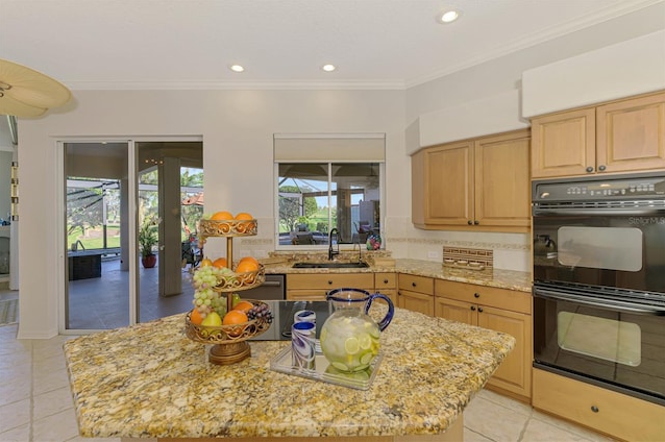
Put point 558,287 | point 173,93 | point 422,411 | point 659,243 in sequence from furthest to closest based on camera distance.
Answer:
point 173,93
point 558,287
point 659,243
point 422,411

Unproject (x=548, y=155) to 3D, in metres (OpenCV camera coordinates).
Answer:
(1.54, -0.46, 2.14)

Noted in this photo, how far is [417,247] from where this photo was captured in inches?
139

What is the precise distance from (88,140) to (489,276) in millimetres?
4615

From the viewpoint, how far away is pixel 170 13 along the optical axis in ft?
7.60

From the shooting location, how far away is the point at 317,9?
229cm

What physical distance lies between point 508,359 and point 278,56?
10.9 ft

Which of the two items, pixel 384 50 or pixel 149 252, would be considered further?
pixel 149 252

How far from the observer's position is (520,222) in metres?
2.51

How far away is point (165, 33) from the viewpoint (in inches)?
102

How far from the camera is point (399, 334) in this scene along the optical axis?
1309mm

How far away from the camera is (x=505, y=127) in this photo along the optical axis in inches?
98.7

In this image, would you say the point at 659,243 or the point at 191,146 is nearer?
the point at 659,243

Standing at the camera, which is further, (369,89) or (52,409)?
(369,89)

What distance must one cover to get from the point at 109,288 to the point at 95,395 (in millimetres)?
3579

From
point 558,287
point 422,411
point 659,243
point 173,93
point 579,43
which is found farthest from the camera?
point 173,93

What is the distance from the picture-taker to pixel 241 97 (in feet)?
11.6

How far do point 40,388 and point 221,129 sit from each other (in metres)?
2.90

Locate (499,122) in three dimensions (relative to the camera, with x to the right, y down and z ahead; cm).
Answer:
(140, -83, 253)

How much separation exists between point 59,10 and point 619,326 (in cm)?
446

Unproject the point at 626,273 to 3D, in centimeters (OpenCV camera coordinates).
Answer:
(178, 32, 183)

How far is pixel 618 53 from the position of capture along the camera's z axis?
1.86 meters

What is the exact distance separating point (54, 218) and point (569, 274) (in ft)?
16.8
